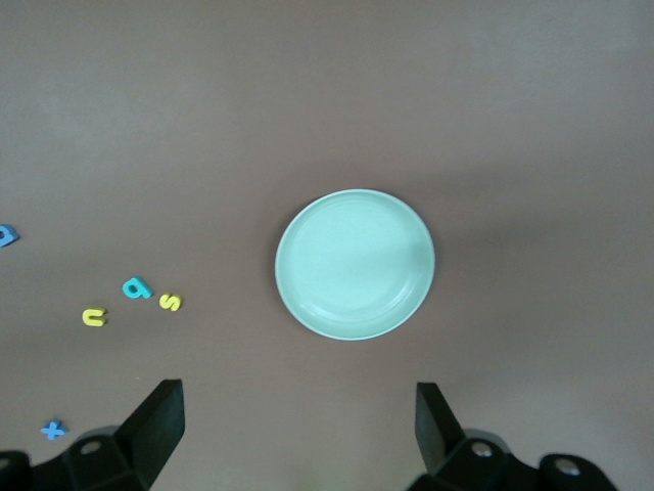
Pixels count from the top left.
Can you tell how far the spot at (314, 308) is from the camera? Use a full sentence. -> From where the picture was taken, the spot at (314, 308) is about 20.6 in away.
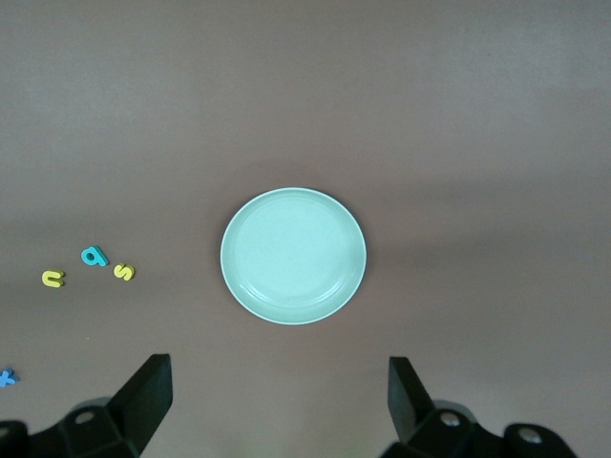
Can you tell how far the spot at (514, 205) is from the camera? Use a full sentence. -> From where the picture was taken, the spot at (514, 205) is about 20.6 in away.
